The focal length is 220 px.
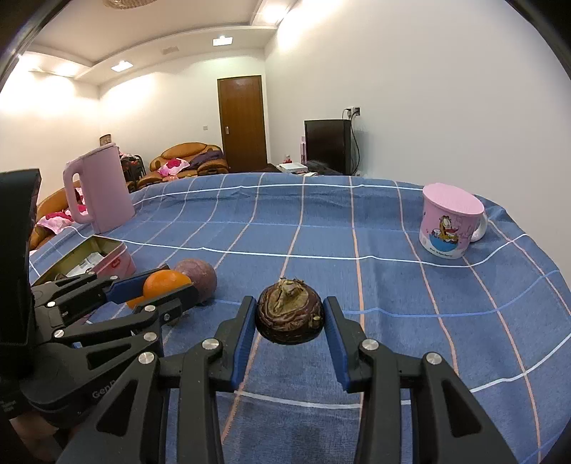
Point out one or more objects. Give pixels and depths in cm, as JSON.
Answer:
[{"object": "dark brown fruit", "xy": [290, 318], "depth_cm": 10.3}]

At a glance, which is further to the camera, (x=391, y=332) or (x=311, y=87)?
(x=311, y=87)

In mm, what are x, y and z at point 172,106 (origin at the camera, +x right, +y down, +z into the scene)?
(-2234, -2704, 3176)

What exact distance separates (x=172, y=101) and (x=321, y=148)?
11.332 ft

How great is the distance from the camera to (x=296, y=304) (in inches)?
4.23

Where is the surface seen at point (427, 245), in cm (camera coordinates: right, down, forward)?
(20.7, -0.1, 28.0)

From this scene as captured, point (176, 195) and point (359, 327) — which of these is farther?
point (176, 195)

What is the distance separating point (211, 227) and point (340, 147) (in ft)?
4.76

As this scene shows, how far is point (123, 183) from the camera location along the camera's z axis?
440mm

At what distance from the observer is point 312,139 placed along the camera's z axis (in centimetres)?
191.1

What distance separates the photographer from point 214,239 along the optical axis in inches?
13.46

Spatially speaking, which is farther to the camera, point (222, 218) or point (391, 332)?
point (222, 218)

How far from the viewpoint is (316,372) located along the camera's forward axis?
0.484ft

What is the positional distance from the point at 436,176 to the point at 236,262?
3.649 feet

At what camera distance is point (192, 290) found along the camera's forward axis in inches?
5.86

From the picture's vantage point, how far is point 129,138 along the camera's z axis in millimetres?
3116

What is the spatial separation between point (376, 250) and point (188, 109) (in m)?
4.53

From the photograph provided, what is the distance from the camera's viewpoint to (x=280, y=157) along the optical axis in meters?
3.68
